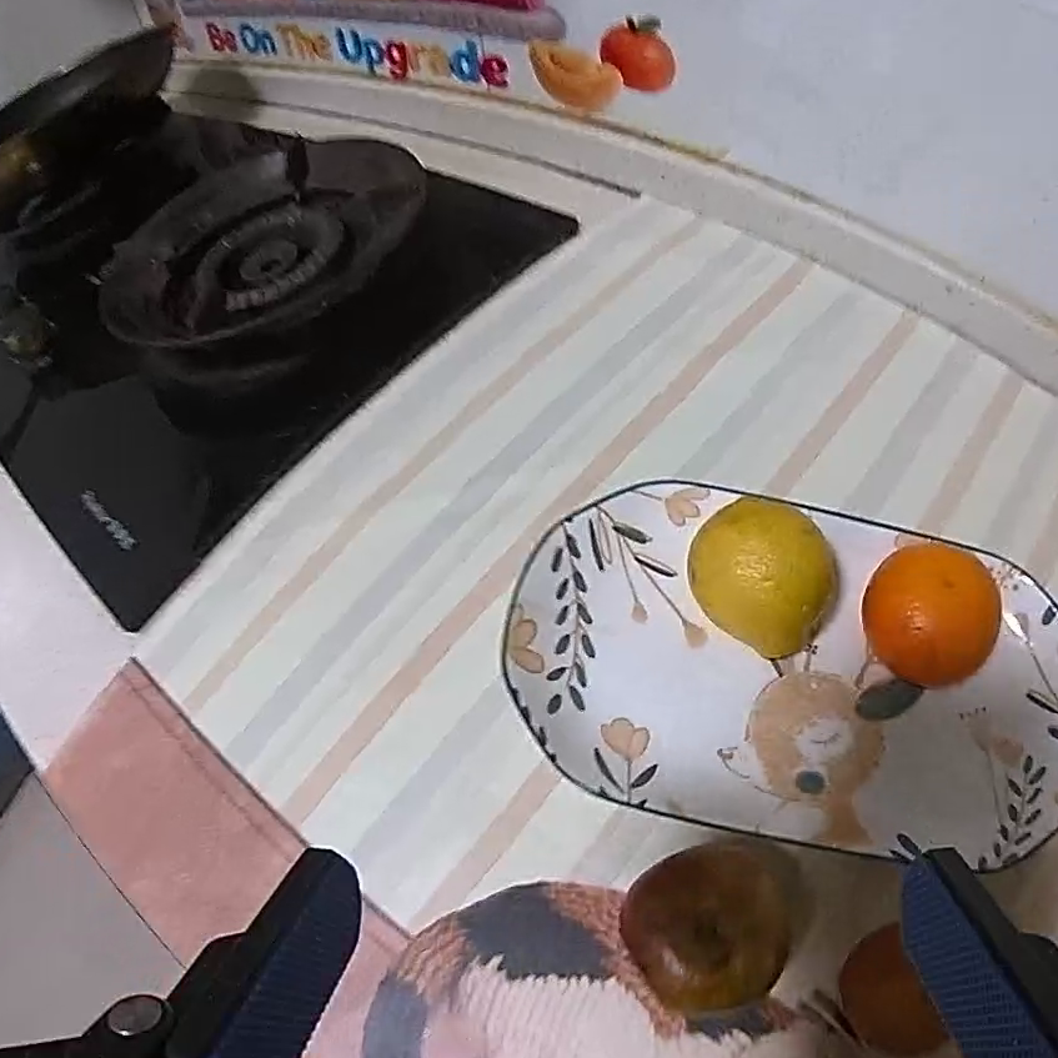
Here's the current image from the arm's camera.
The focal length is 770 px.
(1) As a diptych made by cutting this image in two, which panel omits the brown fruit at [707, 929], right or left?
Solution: left
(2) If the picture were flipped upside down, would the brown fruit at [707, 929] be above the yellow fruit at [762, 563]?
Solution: yes
